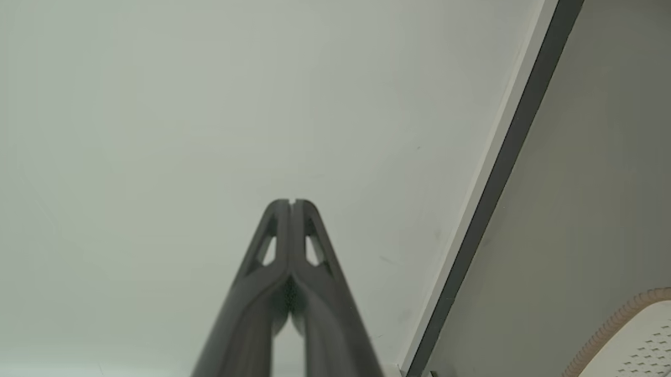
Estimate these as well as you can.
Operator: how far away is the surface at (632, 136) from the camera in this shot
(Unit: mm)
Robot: 577 mm.
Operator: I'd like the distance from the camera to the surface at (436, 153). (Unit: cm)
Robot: About 78.0 cm.
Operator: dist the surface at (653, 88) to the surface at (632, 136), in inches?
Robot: Estimated: 2.6 in.
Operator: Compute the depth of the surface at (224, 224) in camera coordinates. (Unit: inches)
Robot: It's 31.4 in away.
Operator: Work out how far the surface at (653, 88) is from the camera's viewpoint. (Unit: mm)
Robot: 549 mm from the camera.
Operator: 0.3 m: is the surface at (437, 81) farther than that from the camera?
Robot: Yep
